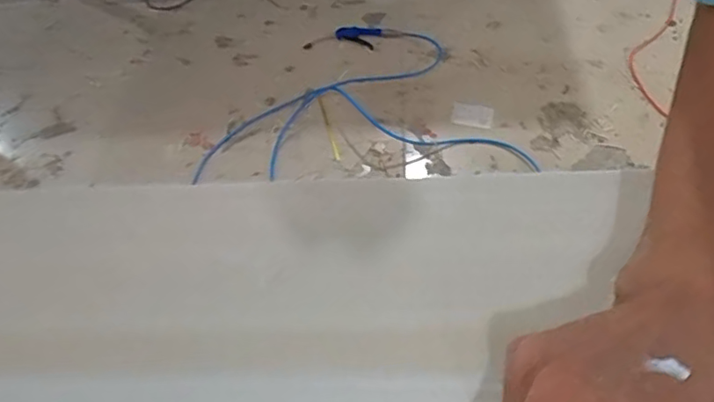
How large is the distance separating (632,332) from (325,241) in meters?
0.164

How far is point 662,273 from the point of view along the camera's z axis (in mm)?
237

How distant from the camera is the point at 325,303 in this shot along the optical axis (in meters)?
0.299

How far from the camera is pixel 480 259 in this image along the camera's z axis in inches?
11.97

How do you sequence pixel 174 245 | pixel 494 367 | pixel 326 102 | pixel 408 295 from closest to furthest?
pixel 494 367, pixel 408 295, pixel 174 245, pixel 326 102

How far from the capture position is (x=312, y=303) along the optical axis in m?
0.300

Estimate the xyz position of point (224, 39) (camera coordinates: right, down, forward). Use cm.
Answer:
(-42.1, -51.7, 176.7)

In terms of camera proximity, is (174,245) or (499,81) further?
(499,81)

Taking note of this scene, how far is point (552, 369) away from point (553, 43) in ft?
5.171

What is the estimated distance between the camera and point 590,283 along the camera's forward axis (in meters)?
0.288

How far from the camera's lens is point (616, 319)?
225 millimetres

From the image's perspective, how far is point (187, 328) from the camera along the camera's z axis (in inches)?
11.77

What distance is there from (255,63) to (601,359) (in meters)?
1.628

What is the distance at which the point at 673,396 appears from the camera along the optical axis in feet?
0.620

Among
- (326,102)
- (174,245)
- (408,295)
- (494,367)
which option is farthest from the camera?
(326,102)

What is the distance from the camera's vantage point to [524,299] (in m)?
0.287

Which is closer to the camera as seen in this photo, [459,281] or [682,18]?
[459,281]

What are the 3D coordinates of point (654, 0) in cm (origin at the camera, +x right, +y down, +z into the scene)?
(90.2, -60.7, 164.7)

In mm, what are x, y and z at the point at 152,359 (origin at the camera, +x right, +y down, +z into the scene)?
(-103, 79, 289)

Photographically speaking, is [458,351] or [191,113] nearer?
[458,351]

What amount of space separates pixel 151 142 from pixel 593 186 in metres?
1.419

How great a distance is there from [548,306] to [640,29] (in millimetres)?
1605

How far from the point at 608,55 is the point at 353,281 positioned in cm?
150.6
